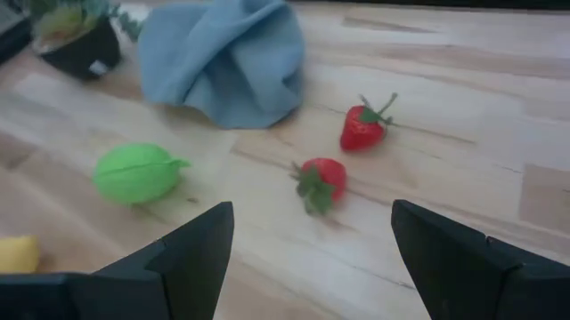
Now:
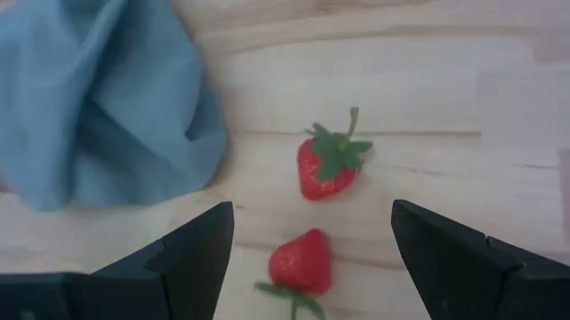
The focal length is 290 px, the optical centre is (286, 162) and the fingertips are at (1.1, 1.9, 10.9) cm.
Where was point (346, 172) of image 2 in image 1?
[377, 125]
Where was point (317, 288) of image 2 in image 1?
[332, 189]
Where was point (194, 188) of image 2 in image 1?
[262, 125]
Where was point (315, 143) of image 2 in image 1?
[361, 108]
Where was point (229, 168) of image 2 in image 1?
[291, 121]
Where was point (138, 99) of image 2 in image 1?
[262, 53]
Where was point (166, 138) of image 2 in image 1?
[268, 78]
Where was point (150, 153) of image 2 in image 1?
[248, 90]
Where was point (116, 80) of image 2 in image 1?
[250, 44]
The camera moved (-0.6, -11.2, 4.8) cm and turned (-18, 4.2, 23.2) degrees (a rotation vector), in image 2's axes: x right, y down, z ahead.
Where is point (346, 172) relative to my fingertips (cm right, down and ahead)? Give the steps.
Match in image 1: (377, 125)
Lens distortion: small
With the camera's turn undone = (377, 125) rotated by (18, -4.2, -23.2) degrees = (320, -4)
Shift in y = -4 - 172 = -176 px
Pixels from centre = -4 - 162 = -166 px
Depth = (focal length × move down - pixels from centre × move ahead) / shift = (290 × (-11.2) - (-166) × 4.8) / (-176) = (-3248 - (-796.8)) / (-176) = -2451.2 / (-176) = 13.9 cm
Right of the camera = (x - centre x) × depth / focal length = (346 - 286) × 13.9 / 290 = 2.9 cm
Down from the camera = (y - centre y) × depth / focal length = (172 - 162) × 13.9 / 290 = 0.5 cm
From the fingertips = (right, down, depth) - fingertips = (2.9, 0.5, 13.9) - (1.1, 1.9, 10.9) = (1.8, -1.4, 3.0) cm
Between the fingers? no
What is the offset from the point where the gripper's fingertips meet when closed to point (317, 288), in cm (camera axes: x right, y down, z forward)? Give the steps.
Match in image 1: (332, 189)
Lens distortion: small
With the camera's turn undone = (332, 189) rotated by (18, -4.2, -23.2) degrees = (300, 83)
Shift in y = 83 - 288 = -205 px
Pixels from centre = 83 - 162 = -79 px
Depth = (focal length × move down - pixels from centre × move ahead) / shift = (290 × (-11.2) - (-79) × 4.8) / (-205) = (-3248 - (-379.2)) / (-205) = -2868.8 / (-205) = 14.0 cm
Right of the camera = (x - centre x) × depth / focal length = (317 - 286) × 14.0 / 290 = 1.5 cm
Down from the camera = (y - centre y) × depth / focal length = (288 - 162) × 14.0 / 290 = 6.1 cm
From the fingertips = (right, down, depth) - fingertips = (1.5, 6.1, 14.0) - (1.1, 1.9, 10.9) = (0.4, 4.2, 3.1) cm
Between the fingers? no
